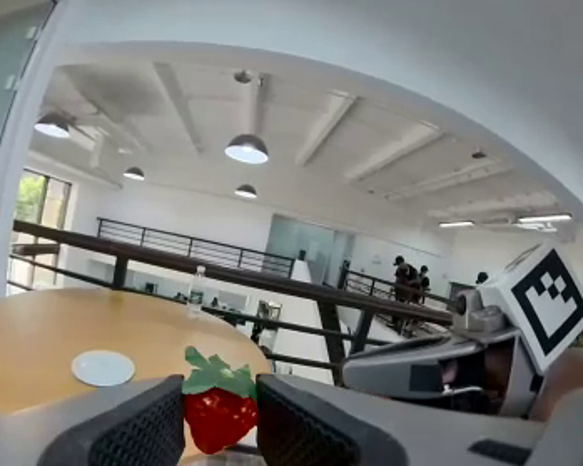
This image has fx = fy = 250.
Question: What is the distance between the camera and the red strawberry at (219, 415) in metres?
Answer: 0.08 m

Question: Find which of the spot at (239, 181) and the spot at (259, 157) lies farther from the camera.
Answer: The spot at (239, 181)

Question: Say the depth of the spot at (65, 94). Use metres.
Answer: 3.09 m

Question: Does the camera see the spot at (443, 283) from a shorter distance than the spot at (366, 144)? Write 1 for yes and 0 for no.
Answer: 0

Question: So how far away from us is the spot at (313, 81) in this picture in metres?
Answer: 1.47 m

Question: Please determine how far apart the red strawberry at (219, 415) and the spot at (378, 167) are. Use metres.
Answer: 6.46 m

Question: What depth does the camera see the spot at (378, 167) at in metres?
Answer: 5.99 m

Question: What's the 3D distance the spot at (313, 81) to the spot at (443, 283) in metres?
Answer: 8.50 m

